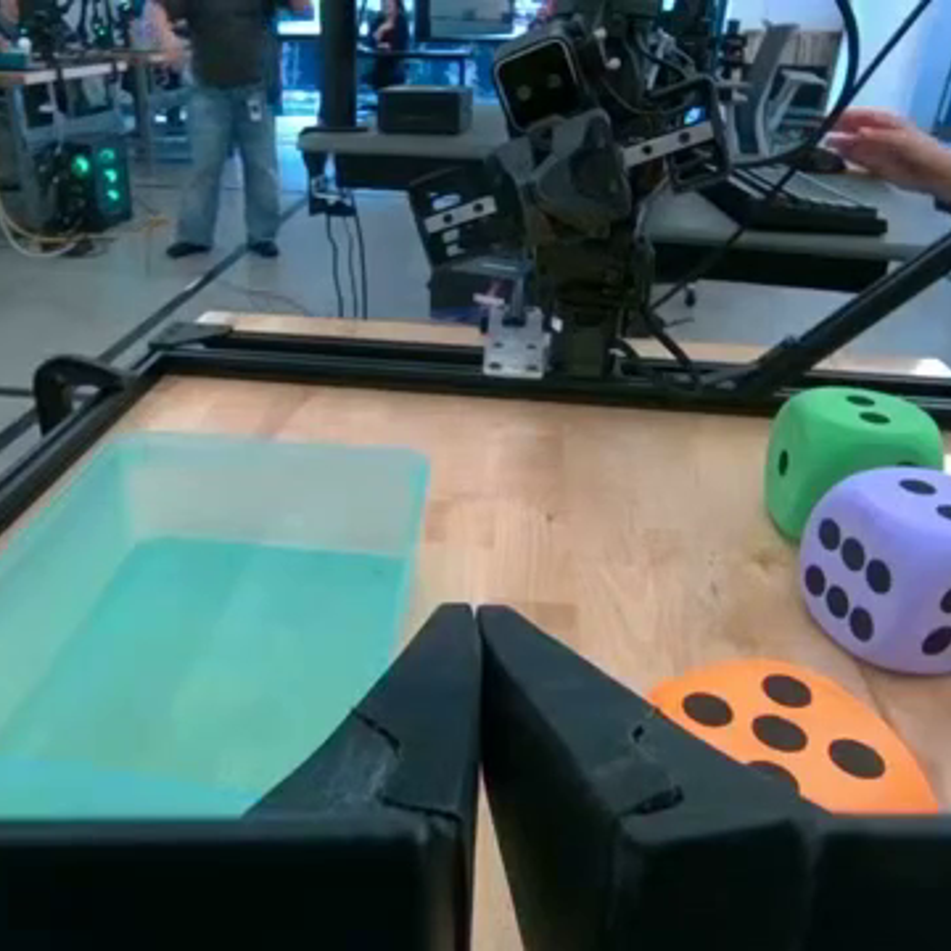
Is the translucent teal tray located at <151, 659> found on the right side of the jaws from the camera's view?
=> No.
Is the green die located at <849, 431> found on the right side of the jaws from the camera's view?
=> Yes.
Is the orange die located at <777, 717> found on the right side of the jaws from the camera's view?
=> Yes.
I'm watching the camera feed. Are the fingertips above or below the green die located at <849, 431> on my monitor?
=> The fingertips appear below the green die located at <849, 431> in the image.
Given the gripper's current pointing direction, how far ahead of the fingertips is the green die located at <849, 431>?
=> To be level with the green die located at <849, 431>, the gripper must still advance 36.7 cm.
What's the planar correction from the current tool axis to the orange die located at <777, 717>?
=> To line the gripper up with the orange die located at <777, 717> in its own frame, it should move 11.6 cm right and 11.3 cm down.
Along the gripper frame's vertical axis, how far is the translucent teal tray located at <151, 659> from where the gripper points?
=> For the arm to point straight at the translucent teal tray located at <151, 659>, its up/down shift in the gripper's own frame is 16.9 cm down.
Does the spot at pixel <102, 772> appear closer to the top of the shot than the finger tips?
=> No.
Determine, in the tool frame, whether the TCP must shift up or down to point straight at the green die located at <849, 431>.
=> For pointing at the green die located at <849, 431>, the required vertical shift in the gripper's frame is down.
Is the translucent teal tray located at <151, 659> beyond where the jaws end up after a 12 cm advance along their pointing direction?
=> Yes.
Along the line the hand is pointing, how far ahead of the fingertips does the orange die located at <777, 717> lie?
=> To be level with the orange die located at <777, 717>, the gripper must still advance 14.3 cm.
